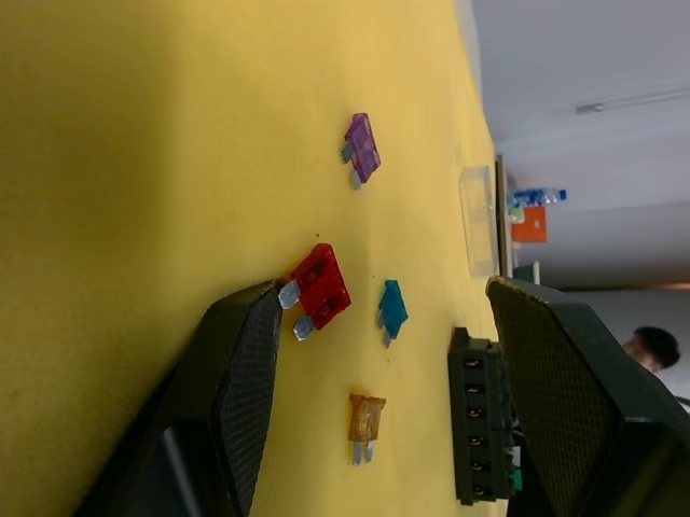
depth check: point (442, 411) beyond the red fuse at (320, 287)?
yep
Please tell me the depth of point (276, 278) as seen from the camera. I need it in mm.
It's 98 mm away.
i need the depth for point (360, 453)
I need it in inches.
I'd say 5.1 in.
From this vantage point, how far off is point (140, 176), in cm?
That's 6.7 cm.
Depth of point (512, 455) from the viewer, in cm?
Close to 26.0 cm.
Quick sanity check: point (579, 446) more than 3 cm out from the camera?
yep
